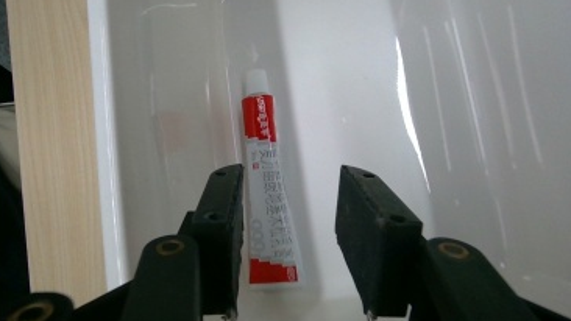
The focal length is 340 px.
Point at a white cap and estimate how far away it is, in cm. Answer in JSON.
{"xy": [256, 83], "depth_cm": 21.3}
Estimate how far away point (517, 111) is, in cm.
20.4
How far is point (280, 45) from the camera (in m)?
0.232
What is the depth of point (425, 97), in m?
0.213
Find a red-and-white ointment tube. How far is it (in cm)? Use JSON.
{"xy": [275, 256], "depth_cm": 20.4}
